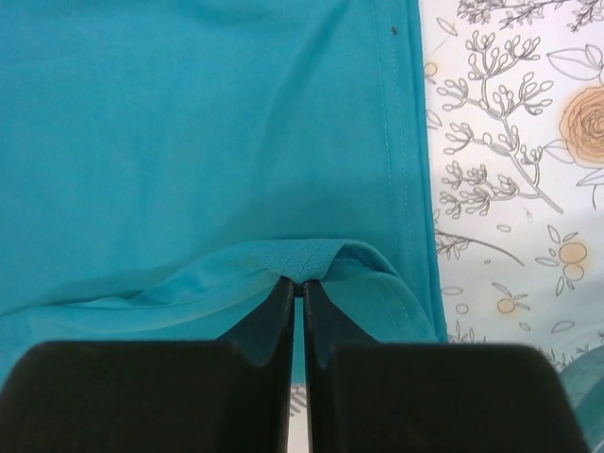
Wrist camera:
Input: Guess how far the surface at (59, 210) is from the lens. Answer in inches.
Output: Around 9.7 inches.
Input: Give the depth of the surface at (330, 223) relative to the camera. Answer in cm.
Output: Depth: 21.2 centimetres.
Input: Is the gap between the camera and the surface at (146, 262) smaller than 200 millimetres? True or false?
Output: false
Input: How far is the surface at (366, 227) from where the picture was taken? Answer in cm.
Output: About 20.8 centimetres from the camera.
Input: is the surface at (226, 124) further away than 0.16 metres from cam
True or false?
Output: true
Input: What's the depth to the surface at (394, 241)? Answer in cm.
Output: 20.5 centimetres or so.
